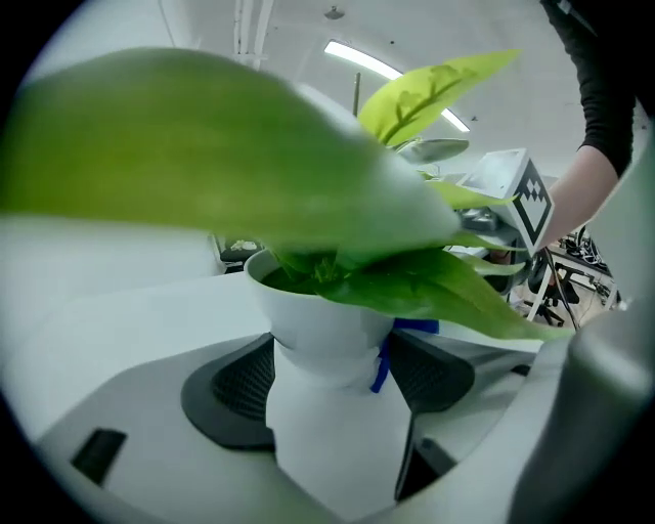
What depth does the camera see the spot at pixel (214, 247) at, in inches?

I'd say 65.6 inches.

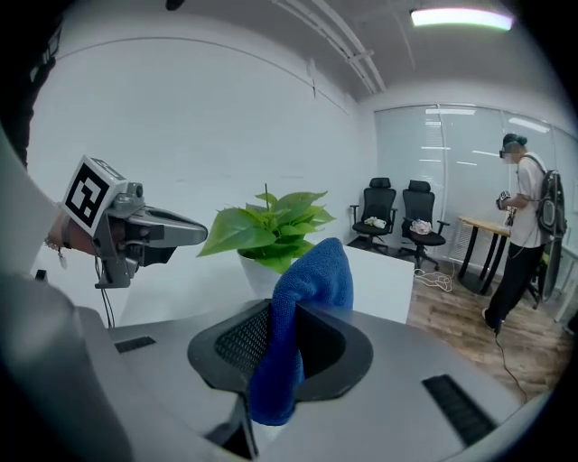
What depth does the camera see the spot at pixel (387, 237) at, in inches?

I'd say 77.4 inches.

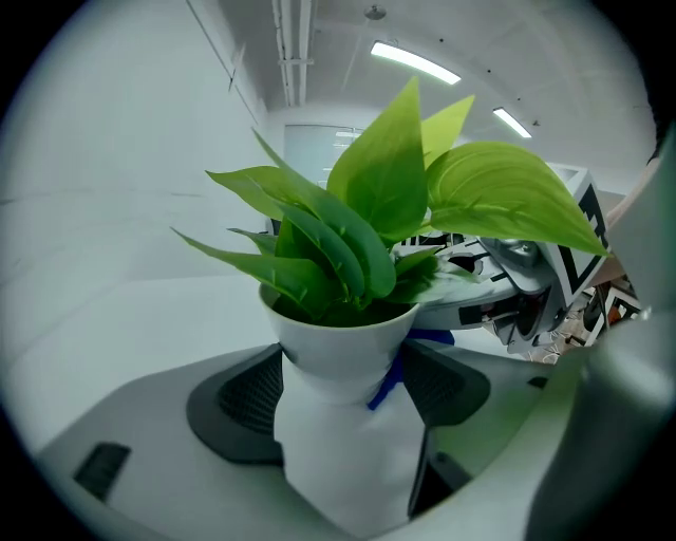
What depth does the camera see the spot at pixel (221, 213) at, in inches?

I'd say 38.1 inches.

